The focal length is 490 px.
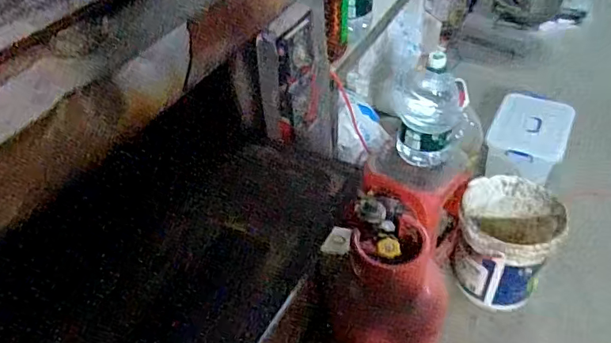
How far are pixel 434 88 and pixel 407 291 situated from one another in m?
0.604

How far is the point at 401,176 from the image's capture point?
1.641m

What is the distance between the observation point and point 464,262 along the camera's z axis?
173.8 cm

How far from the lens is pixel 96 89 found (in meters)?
0.653

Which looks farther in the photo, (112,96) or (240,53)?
(240,53)

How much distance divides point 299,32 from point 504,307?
1.203m

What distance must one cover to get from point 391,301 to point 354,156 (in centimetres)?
63.1

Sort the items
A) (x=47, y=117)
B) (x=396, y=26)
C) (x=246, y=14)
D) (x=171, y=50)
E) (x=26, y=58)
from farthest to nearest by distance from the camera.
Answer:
(x=396, y=26), (x=246, y=14), (x=171, y=50), (x=26, y=58), (x=47, y=117)

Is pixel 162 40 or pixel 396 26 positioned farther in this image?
pixel 396 26

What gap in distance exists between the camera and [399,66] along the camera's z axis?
7.798 feet

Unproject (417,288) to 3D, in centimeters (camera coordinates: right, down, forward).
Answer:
(29.5, 30.7, 127.9)

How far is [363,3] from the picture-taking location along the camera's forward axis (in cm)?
150.0

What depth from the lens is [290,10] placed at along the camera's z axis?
1038mm

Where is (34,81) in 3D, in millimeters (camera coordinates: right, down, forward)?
(-369, -123, 661)

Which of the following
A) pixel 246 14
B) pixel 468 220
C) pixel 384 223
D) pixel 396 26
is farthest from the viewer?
pixel 396 26

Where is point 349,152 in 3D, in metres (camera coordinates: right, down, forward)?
(0.160, -0.068, 1.769)

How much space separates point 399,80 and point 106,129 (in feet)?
6.275

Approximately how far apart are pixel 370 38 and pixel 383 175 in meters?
0.473

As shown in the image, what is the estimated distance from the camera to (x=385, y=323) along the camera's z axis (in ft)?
4.320

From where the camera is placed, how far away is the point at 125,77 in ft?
2.248

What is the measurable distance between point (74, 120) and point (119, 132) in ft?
0.240

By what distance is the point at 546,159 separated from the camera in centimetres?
194.4
